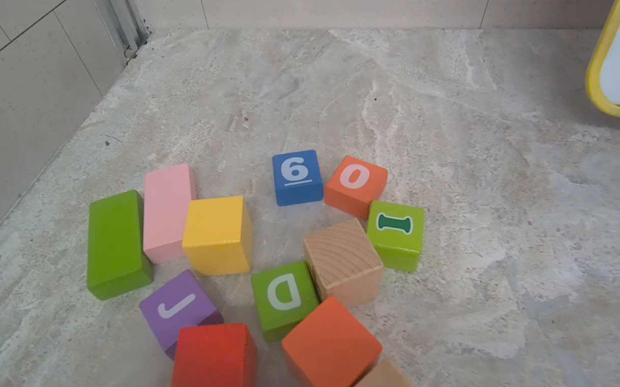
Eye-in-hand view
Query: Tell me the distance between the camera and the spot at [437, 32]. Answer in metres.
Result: about 0.340 m
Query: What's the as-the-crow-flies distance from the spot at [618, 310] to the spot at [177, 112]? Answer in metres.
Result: about 0.312 m
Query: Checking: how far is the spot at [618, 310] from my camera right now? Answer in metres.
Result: about 0.159 m
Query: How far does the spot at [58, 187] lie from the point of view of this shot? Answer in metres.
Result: about 0.247 m
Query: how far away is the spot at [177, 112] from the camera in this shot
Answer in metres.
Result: about 0.290 m
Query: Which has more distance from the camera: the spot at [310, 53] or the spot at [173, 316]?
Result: the spot at [310, 53]
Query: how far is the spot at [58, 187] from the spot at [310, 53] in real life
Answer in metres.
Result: about 0.237 m
